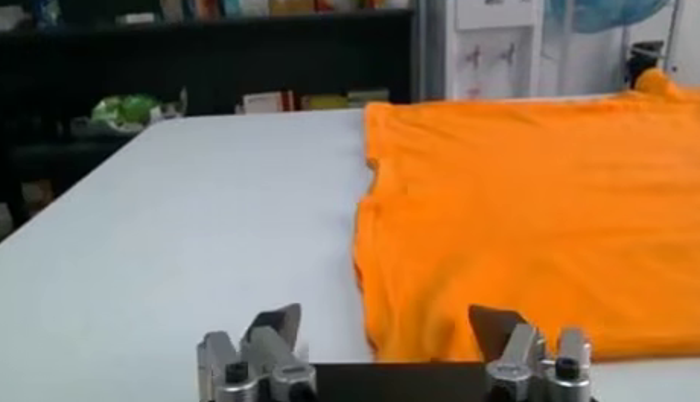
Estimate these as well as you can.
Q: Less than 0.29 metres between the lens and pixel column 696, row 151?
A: No.
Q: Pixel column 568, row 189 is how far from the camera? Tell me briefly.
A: About 0.373 metres.
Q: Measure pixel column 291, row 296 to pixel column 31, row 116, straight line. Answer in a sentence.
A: My estimate is 1.873 metres.
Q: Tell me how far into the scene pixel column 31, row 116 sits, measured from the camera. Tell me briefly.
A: Approximately 1.764 metres.
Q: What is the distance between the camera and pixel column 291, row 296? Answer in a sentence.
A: That's 0.277 metres.
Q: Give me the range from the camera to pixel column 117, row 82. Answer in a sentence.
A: It's 1.850 metres away.
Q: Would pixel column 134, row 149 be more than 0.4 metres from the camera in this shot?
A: Yes.
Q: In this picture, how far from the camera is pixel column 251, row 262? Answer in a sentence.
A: I'd estimate 0.313 metres.
